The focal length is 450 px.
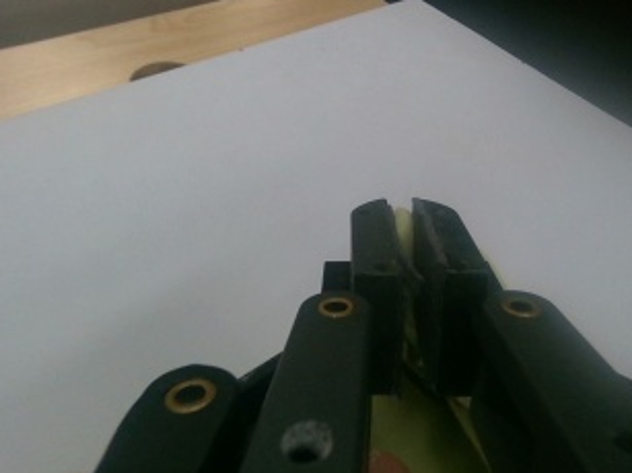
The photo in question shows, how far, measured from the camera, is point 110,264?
205 millimetres

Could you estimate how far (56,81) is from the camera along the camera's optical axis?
0.310 meters

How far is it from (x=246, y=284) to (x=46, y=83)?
0.218m

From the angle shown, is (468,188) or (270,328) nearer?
(270,328)

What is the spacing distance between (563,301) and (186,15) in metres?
0.360

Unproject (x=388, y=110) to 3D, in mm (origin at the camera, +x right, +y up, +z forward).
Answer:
(49, 86, 300)

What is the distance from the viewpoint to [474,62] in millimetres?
354

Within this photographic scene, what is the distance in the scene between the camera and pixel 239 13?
15.52 inches

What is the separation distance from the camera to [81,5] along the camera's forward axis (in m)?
1.619

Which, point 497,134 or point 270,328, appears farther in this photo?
point 497,134

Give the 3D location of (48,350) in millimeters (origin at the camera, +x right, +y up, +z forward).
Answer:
(-101, -43, 179)

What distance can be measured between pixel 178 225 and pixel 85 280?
46 mm

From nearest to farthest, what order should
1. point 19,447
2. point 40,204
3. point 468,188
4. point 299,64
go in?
point 19,447, point 40,204, point 468,188, point 299,64

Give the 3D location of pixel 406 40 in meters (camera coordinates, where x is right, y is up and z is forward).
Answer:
(0.075, 0.163, 0.362)

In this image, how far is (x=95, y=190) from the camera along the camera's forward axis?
0.231 m

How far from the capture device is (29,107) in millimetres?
291

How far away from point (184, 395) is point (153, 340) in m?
0.129

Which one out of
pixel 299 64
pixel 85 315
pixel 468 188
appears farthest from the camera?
pixel 299 64

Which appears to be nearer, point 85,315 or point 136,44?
point 85,315

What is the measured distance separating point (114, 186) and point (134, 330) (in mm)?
84

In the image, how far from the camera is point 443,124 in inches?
11.72

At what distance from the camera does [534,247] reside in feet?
0.781
